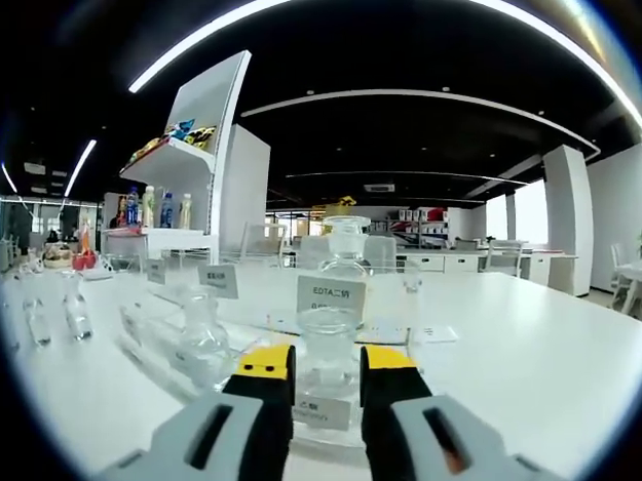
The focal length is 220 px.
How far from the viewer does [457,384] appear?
0.474 feet

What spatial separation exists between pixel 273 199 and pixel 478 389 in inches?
229.46

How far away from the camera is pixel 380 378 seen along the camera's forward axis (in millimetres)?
73

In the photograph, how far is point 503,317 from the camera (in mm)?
273

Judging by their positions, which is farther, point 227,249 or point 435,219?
point 435,219

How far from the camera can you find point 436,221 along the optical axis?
197.60 inches

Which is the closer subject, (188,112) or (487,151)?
(188,112)

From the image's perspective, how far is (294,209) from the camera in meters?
5.561

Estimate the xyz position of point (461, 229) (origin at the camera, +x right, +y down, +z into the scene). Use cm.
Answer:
(372.0, -31.0, 486.0)

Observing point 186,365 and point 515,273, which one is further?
point 515,273

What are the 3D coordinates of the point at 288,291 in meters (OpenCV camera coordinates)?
(-0.086, 0.134, 0.550)

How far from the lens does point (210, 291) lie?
0.167 m

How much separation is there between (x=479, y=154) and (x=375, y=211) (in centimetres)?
310.8

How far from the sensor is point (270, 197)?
5.639m

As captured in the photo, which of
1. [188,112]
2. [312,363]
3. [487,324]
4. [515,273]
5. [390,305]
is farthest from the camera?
[515,273]

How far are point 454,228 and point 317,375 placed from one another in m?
5.986

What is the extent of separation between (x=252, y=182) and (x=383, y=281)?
9.976 feet

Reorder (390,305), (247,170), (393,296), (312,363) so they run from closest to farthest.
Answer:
(312,363) → (390,305) → (393,296) → (247,170)

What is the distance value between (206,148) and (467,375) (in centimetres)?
125.5

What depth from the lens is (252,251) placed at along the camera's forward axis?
1885 mm

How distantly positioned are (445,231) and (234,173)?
4.958 m

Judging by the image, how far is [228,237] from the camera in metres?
2.764

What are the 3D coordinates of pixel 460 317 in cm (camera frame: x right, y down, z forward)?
(25.5, 14.2, 31.8)
